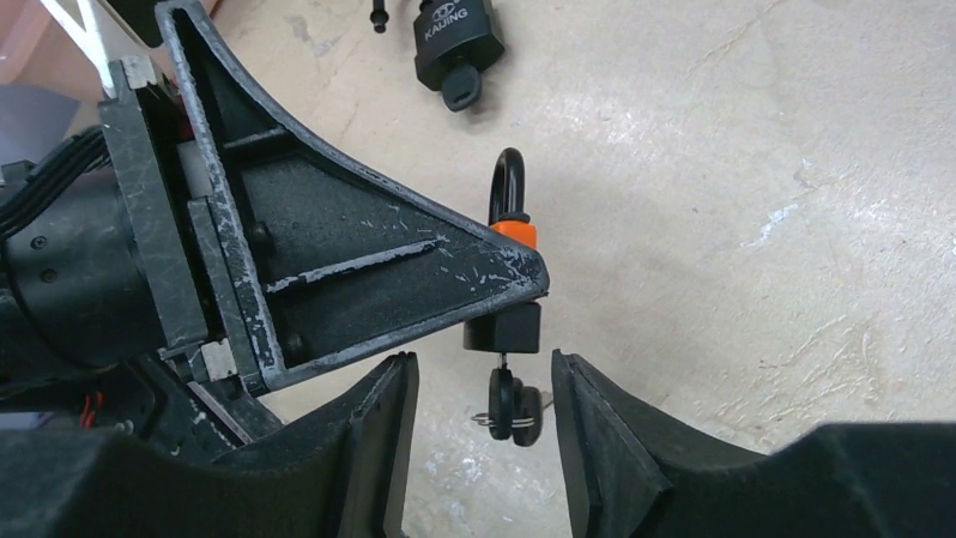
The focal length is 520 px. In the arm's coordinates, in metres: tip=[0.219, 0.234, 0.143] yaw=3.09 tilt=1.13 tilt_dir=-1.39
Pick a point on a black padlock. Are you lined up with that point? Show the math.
Black padlock: pixel (459, 47)
Where the gripper would land, going straight down: (502, 352)
Gap right in the image ~ -0.067 m
Gap up in the image ~ 0.188 m
Image right, in the arm's axes = (cos(yaw), sin(yaw)) = (cos(3.09), sin(3.09)) = (-0.999, 0.052)
Image up, in the arm's axes = (-sin(yaw), cos(yaw)) = (-0.052, -0.999)
Move = gap right * image right + gap up * image up = -0.067 * (-0.999, 0.052) + 0.188 * (-0.052, -0.999) = (0.057, -0.191) m
New position = tip + move = (0.219, 0.234) + (0.057, -0.191) = (0.276, 0.043) m
Distance to move = sqrt(0.057**2 + (-0.191)**2) = 0.199 m
Lined up (within 0.02 m)? 0.199 >= 0.02, so no
